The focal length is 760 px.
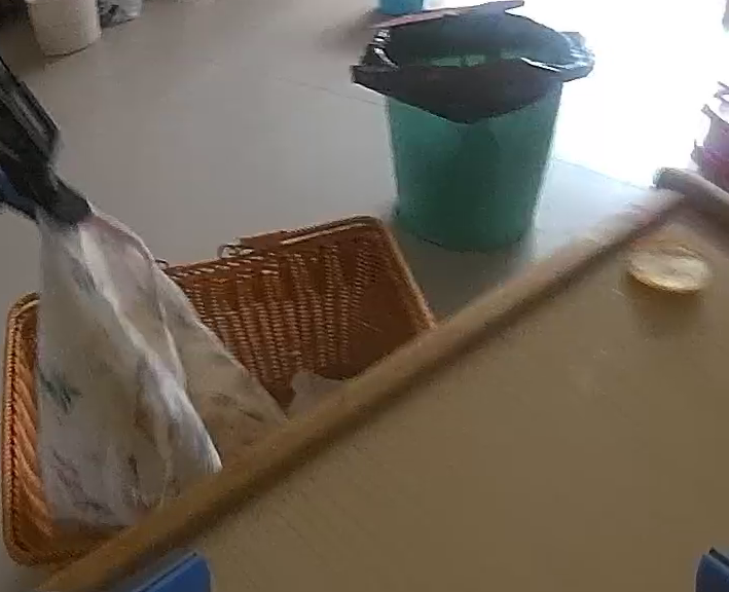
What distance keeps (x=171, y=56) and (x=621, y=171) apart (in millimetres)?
930

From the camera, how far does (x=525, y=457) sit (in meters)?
0.24

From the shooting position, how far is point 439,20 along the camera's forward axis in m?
0.96

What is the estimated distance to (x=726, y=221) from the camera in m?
0.33

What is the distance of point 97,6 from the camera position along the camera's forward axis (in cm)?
158.6

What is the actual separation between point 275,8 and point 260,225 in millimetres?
815

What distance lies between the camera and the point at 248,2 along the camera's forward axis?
1700 millimetres

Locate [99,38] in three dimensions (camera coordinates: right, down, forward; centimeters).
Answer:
(-60.6, -58.7, 160.4)

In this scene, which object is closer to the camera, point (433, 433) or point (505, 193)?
point (433, 433)

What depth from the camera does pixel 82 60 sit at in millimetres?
1536

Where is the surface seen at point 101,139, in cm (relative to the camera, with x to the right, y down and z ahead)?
(-46.3, -27.9, 127.7)

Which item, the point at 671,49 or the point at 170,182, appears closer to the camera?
the point at 170,182

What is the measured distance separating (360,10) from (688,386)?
1.53m

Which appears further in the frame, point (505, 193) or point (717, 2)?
point (717, 2)

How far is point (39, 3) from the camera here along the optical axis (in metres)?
1.46

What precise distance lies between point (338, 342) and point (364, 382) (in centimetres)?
56.4

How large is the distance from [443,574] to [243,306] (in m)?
0.61

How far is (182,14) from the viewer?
66.03 inches

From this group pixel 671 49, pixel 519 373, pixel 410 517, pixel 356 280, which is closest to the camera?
pixel 410 517

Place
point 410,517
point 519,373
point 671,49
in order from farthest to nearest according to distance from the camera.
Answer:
point 671,49 > point 519,373 > point 410,517

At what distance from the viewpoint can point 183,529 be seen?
230mm

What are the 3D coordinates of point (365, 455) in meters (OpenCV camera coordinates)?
(0.000, 0.052, 0.248)

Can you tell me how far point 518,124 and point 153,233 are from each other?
529 millimetres
